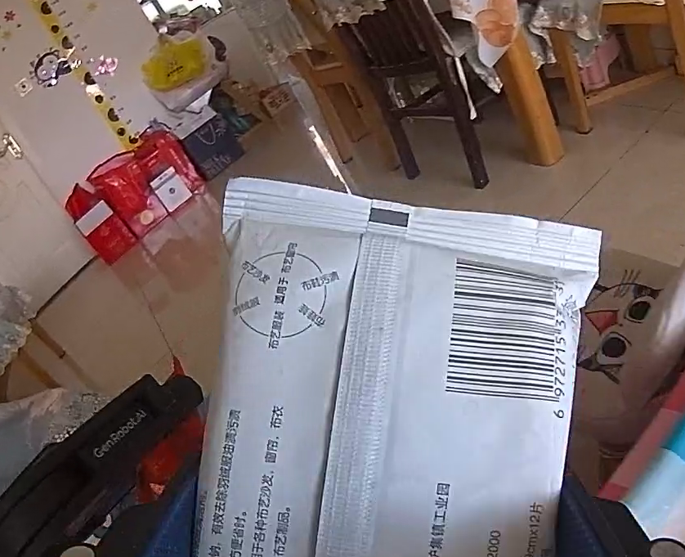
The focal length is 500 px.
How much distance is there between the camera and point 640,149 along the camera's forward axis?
47.31 inches

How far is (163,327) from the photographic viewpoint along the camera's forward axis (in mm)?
1794

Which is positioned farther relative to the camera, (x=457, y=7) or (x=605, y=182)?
(x=605, y=182)

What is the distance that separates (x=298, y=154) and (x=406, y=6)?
145.1 centimetres

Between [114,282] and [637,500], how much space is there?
267.4cm

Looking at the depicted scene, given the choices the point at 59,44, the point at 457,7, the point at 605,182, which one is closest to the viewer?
the point at 457,7

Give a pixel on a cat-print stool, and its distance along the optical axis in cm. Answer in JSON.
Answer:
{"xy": [621, 321], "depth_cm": 52.4}

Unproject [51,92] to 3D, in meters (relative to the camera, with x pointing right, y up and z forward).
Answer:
(-1.823, 1.187, 2.612)

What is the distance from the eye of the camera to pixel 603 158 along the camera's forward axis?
124.7 centimetres

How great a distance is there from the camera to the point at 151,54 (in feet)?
9.33

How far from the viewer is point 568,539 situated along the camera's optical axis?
82mm

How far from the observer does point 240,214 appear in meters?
0.12

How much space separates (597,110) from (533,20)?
433 millimetres

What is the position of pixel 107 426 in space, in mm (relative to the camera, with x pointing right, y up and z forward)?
(-74, -44, 139)

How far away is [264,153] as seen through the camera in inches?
112.50

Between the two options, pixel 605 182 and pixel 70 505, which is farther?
pixel 605 182

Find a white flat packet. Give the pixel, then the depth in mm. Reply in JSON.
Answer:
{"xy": [393, 461], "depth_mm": 95}

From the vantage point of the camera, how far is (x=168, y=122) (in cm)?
299.1

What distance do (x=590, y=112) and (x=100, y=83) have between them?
2743 mm
